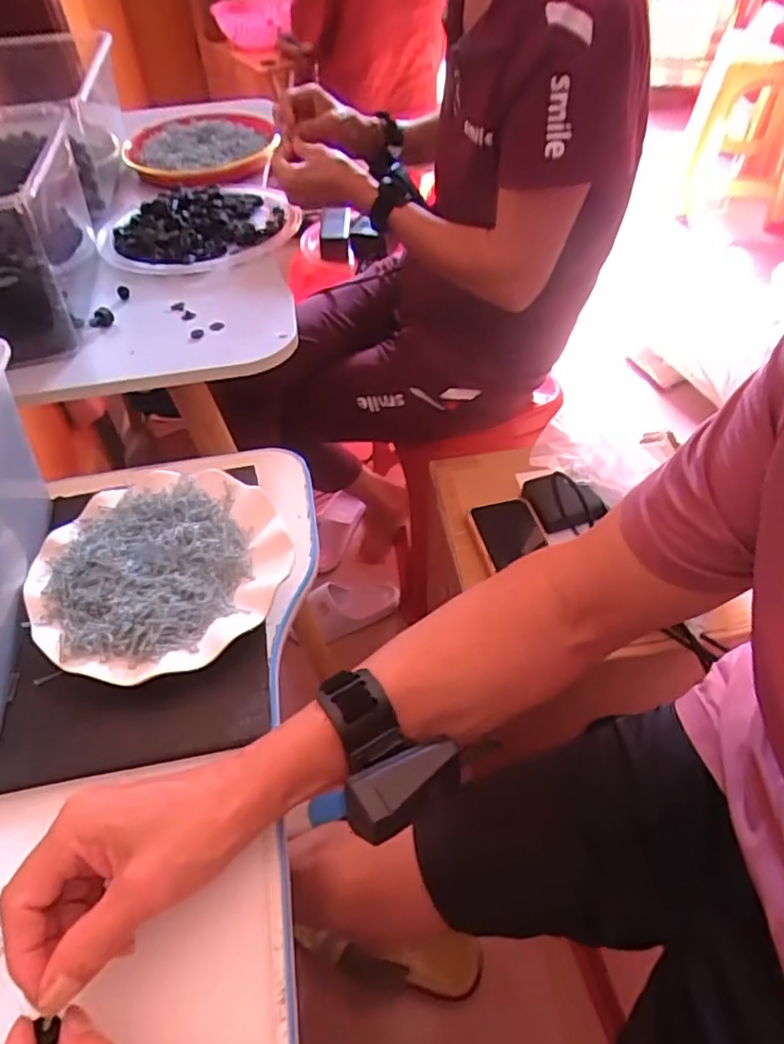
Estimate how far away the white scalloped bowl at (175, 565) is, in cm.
47.7
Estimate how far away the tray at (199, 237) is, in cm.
76.9
